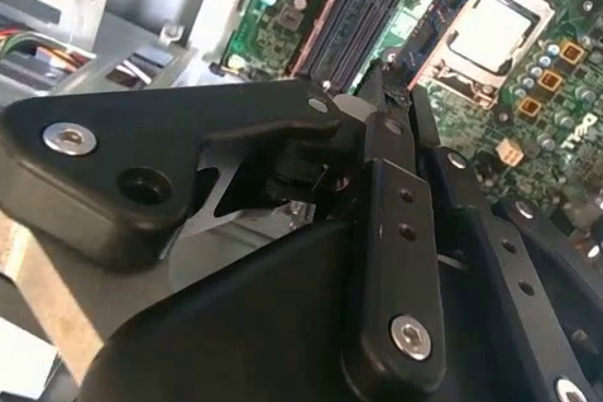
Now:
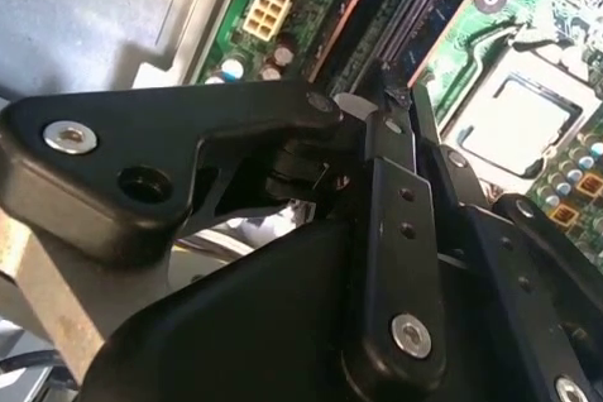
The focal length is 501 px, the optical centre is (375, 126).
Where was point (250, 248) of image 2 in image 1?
hidden
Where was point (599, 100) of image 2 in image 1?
[553, 11]
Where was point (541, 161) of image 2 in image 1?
[510, 61]
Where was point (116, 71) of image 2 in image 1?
out of view
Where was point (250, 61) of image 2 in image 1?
out of view
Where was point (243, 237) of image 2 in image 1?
hidden
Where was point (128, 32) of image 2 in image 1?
out of view
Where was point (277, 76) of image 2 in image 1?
out of view
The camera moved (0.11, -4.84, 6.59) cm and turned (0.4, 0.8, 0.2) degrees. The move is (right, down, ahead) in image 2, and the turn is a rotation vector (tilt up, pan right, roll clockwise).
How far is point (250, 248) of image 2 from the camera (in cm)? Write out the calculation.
In image 1: hidden, so can't triangulate
Depth by eye ≈ 23.2 cm
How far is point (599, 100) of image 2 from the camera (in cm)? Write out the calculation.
In image 1: (553, 11)
Lens distortion: small
Without the rotation = (553, 11) rotated by (-0.4, -0.8, -0.2) degrees = (544, 15)
Parallax in y = 15 - 100 = -85 px
Pixels from centre = 15 - 126 = -111 px
Depth = (focal length × move down - pixels from centre × move ahead) / parallax = (501 × (-4.84) - (-111) × 6.59) / (-85) = (-2424.84 - (-731.49)) / (-85) = -1693.35 / (-85) = 19.9 cm
